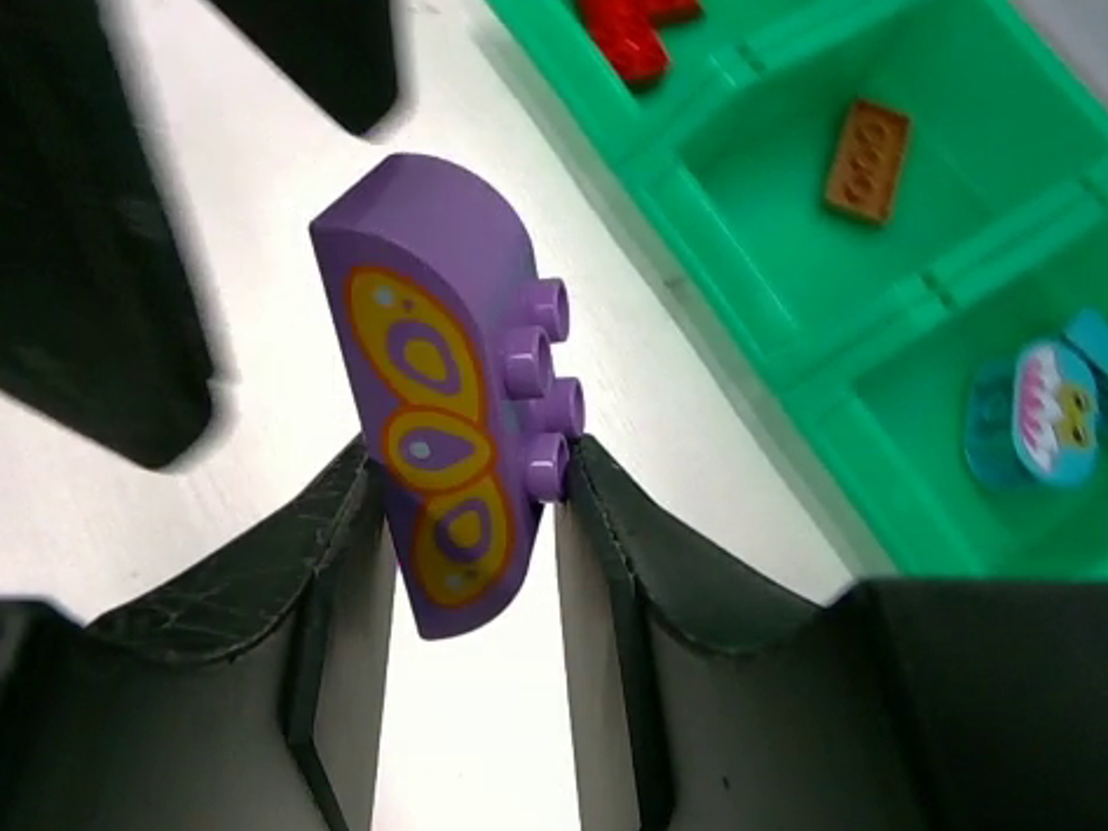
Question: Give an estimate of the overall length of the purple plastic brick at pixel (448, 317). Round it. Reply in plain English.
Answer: My estimate is 0.06 m.

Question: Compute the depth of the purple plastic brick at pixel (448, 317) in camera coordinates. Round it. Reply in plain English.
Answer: It's roughly 0.11 m from the lens.

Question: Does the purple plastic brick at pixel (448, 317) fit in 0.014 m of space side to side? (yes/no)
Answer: No.

